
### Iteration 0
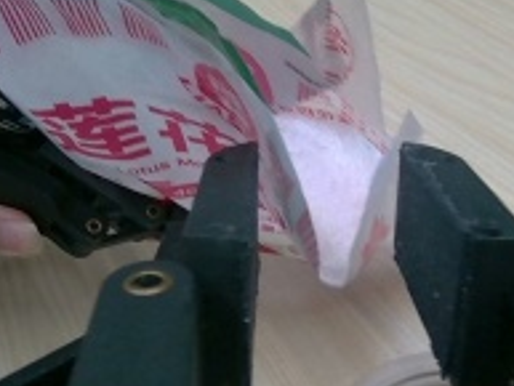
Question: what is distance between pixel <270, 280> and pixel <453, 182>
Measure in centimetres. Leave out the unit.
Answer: 20.5

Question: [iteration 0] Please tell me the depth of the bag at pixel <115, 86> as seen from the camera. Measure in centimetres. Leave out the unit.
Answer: 14.7

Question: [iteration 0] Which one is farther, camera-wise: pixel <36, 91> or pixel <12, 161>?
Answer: pixel <12, 161>


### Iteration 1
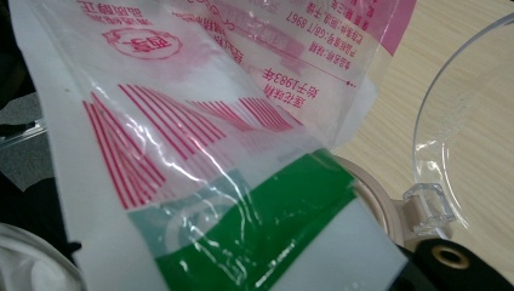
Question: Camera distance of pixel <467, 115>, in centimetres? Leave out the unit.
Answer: 25.9

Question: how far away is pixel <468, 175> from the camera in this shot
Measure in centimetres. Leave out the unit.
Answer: 22.3

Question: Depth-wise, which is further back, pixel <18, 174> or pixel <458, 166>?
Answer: pixel <18, 174>

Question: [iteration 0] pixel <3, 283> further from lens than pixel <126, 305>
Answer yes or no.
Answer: yes

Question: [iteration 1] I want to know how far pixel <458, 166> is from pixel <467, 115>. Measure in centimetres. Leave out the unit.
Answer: 6.6


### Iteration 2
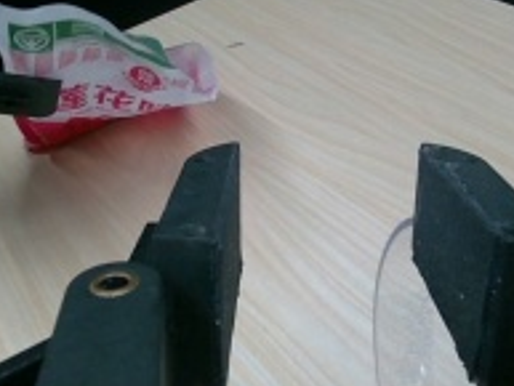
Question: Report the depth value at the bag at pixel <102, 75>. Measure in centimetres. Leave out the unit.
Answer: 35.5


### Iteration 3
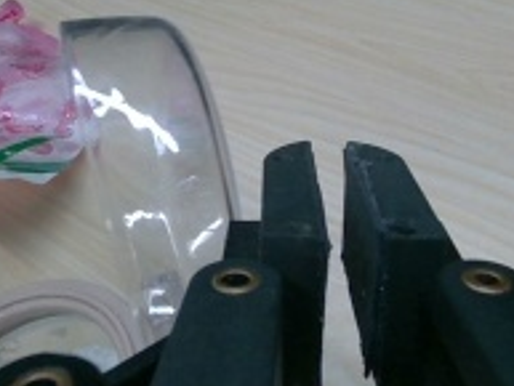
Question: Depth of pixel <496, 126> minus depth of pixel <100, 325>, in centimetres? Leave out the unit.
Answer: 13.4

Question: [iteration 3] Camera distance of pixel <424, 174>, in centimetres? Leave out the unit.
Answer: 29.5

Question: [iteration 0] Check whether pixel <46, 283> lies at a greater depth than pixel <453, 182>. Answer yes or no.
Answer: yes

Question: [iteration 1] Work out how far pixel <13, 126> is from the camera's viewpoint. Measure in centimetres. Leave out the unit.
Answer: 119.8

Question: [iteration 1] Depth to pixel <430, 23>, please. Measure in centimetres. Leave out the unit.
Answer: 35.2

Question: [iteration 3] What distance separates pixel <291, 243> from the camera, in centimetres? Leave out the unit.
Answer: 7.7

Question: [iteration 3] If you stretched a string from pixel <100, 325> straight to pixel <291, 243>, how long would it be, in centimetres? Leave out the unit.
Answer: 11.2

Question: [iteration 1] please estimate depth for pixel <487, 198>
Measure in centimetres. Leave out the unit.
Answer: 21.0

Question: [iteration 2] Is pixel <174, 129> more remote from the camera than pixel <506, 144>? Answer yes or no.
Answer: yes

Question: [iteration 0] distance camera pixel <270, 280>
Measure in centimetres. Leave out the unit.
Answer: 28.7

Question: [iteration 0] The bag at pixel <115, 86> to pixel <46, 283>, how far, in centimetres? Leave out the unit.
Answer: 18.6

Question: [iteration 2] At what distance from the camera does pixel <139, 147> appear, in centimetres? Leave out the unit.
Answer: 43.7

